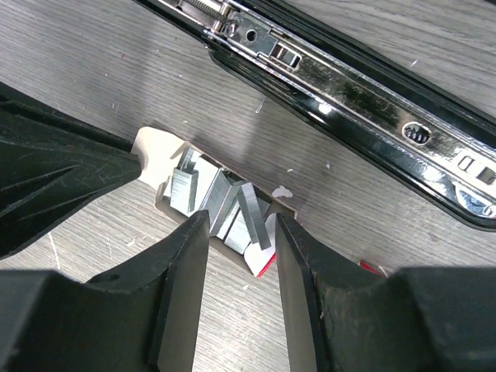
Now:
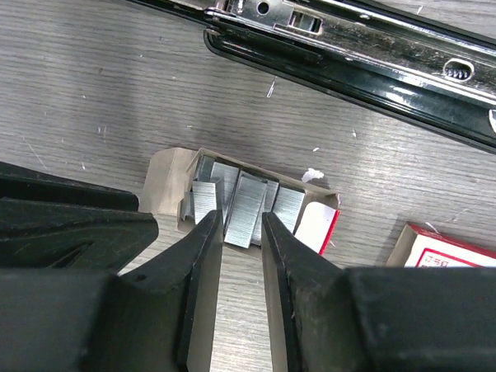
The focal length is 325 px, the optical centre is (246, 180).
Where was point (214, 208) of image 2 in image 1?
[188, 197]
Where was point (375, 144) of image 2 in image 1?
[345, 180]
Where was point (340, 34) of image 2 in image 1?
[314, 74]
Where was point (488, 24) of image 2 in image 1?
[480, 92]
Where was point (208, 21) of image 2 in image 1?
[203, 38]
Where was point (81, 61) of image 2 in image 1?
[109, 44]
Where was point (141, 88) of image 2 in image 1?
[152, 79]
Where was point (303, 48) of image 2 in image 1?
[280, 79]
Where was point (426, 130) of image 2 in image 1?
[395, 180]
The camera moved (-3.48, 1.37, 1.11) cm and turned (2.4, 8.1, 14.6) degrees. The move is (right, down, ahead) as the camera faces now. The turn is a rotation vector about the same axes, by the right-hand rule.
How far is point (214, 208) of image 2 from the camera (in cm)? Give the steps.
Same point in image 1: (188, 197)
Lens distortion: small
With the camera's turn undone = (188, 197) rotated by (-2.4, -8.1, -14.6) degrees = (147, 232)
Shift in x = 147 - 214 = -67 px
Pixels from centre = 147 - 246 = -99 px
Depth = (focal length × move right - pixels from centre × move ahead) / shift = (325 × (-3.48) - (-99) × 1.11) / (-67) = (-1131 - (-109.89)) / (-67) = -1021.11 / (-67) = 15.2 cm
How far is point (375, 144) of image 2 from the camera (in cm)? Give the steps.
Same point in image 1: (345, 180)
Lens distortion: small
With the camera's turn undone = (345, 180) rotated by (-2.4, -8.1, -14.6) degrees = (296, 175)
Shift in x = 296 - 375 = -79 px
Pixels from centre = 296 - 246 = 50 px
Depth = (focal length × move right - pixels from centre × move ahead) / shift = (325 × (-3.48) - 50 × 1.11) / (-79) = (-1131 - 55.5) / (-79) = -1186.5 / (-79) = 15.0 cm
